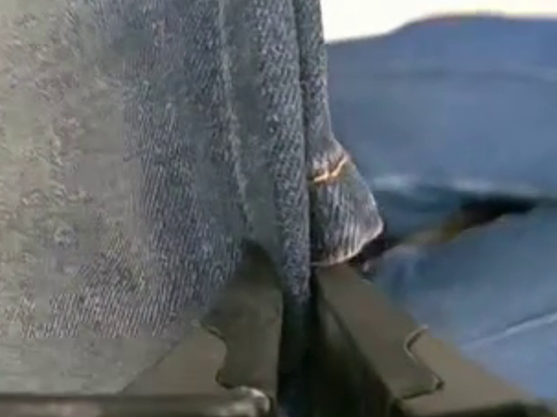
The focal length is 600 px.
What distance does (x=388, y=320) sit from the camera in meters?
0.077

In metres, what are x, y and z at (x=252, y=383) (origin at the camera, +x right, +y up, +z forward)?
(-0.003, -0.018, 0.062)

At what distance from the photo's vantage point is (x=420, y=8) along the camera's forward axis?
151.7 centimetres

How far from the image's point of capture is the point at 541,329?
0.516 metres

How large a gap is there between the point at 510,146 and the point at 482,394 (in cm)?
58.8

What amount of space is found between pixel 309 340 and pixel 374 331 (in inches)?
0.67

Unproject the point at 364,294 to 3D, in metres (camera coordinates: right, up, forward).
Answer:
(0.012, -0.012, 0.085)

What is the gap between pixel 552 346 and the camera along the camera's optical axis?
0.513 m

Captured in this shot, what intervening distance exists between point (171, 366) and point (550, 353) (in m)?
0.512

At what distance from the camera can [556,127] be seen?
24.07 inches

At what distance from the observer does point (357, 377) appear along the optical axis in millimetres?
67

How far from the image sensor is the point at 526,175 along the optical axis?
0.609m

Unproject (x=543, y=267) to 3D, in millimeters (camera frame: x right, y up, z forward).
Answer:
(226, -50, 542)

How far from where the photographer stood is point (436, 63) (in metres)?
0.616

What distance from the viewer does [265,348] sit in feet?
0.226
